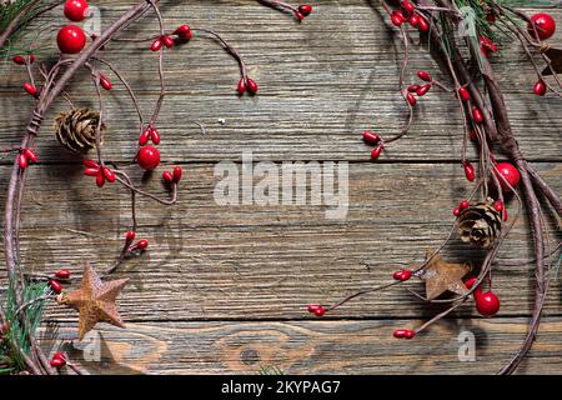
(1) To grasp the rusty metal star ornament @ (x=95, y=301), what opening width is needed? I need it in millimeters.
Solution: approx. 40 mm
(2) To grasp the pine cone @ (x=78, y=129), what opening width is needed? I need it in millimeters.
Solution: approx. 30 mm
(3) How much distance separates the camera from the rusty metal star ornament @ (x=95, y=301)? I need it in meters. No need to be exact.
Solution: approx. 0.67 m
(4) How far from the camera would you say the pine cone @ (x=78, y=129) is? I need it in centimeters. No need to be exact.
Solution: approx. 67 cm
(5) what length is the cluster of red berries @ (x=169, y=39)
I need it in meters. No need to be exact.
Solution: approx. 0.03 m
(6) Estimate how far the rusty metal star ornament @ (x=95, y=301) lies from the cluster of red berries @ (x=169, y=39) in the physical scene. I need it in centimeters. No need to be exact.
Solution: approx. 17 cm
